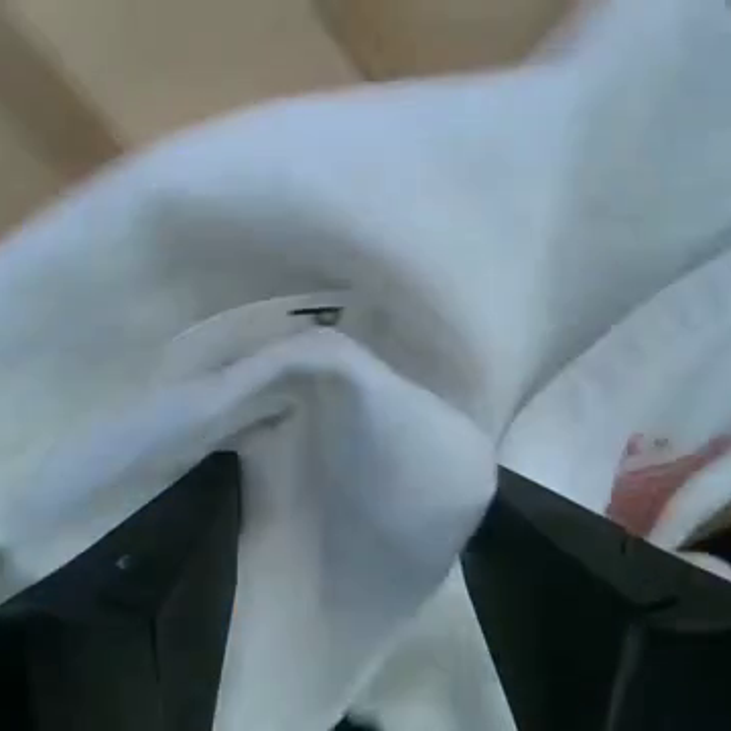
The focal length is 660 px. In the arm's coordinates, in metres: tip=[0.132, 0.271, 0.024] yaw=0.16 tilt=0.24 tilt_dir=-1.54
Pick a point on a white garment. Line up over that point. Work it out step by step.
White garment: pixel (307, 305)
Going straight down, the gripper lands at: (361, 480)
Gap right in the picture ≈ -0.009 m
Gap up in the picture ≈ 0.025 m
Picture right, in the arm's axes = (cos(yaw), sin(yaw)) = (cos(0.16), sin(0.16)) = (0.987, 0.159)
Picture up, in the arm's axes = (-sin(yaw), cos(yaw)) = (-0.159, 0.987)
Move = gap right × picture right + gap up × picture up = -0.009 × (0.987, 0.159) + 0.025 × (-0.159, 0.987) = (-0.013, 0.023) m
New position = tip + move = (0.132, 0.271) + (-0.013, 0.023) = (0.119, 0.294) m
Length of the move = √((-0.013)² + 0.023²) = 0.026 m
Lined up already (within 0.02 m)? 0.026 ≥ 0.02, so no
